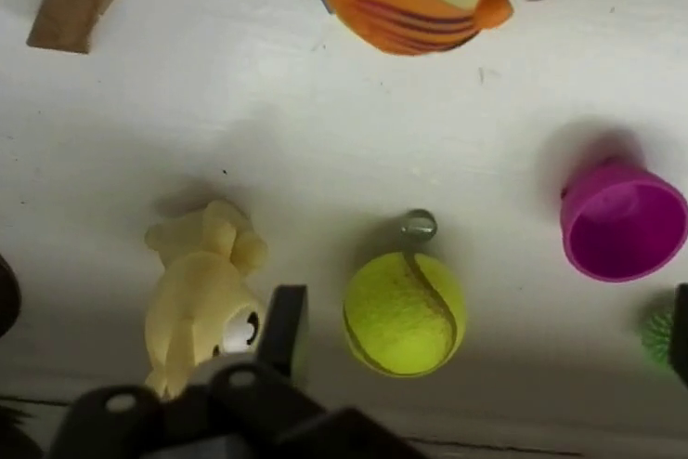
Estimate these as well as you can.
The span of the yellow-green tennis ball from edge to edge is 61 millimeters.
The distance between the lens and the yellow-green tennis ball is 325 millimeters.
